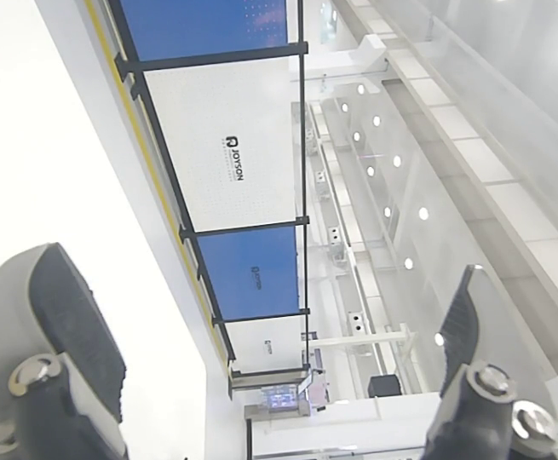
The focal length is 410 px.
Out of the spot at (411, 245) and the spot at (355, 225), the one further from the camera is the spot at (355, 225).
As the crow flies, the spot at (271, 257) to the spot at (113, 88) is 1.53 m.
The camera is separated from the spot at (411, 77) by 5.02 m.
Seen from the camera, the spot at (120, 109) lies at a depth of 2.17 m.
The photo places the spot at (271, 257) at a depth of 2.95 m.
